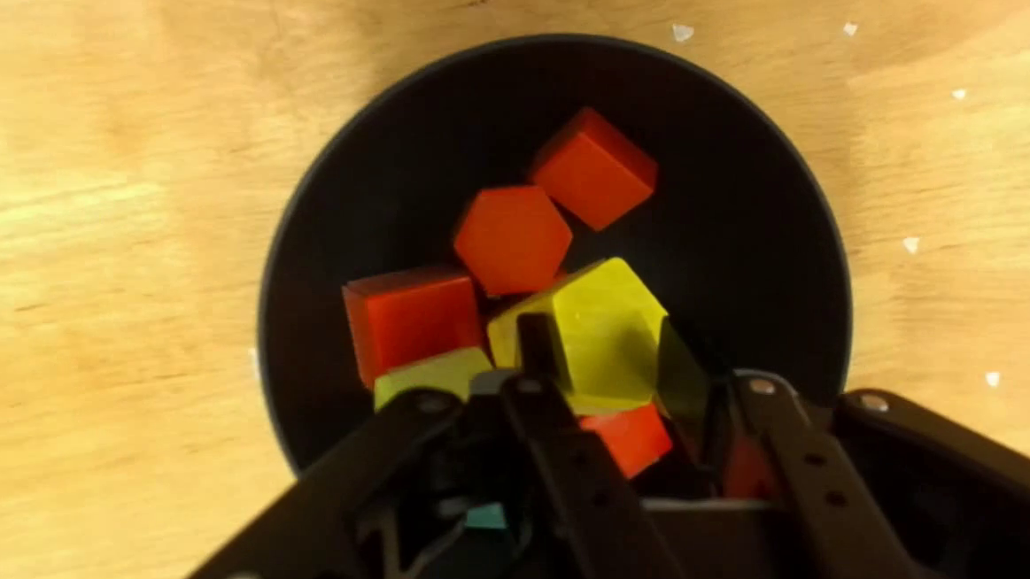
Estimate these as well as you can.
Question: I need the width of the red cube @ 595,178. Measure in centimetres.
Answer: ~3.5cm

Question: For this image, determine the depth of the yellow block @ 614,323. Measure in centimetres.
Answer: ~17.1cm

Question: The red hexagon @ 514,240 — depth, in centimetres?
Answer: ~21.1cm

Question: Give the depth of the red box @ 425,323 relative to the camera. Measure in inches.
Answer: ~7.8in

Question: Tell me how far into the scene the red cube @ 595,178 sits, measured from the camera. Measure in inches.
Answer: ~8.2in

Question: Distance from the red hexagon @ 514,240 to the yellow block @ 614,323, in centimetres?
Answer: ~5.4cm

